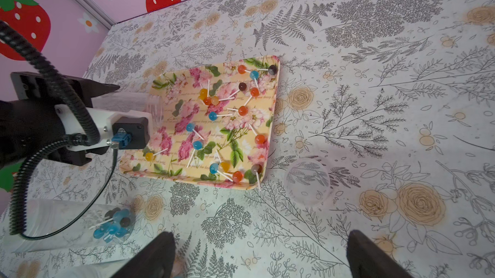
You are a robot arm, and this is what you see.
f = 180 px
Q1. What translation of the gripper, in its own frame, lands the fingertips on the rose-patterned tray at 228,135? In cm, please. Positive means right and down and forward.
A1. [-5.2, 4.2, 20.7]

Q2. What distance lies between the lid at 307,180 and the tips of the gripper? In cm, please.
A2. 15.1

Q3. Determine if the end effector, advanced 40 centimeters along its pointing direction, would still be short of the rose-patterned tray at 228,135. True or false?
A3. False

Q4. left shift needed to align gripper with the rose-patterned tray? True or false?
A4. True

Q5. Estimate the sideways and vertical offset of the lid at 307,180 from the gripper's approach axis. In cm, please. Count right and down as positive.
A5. [5.9, 6.0]

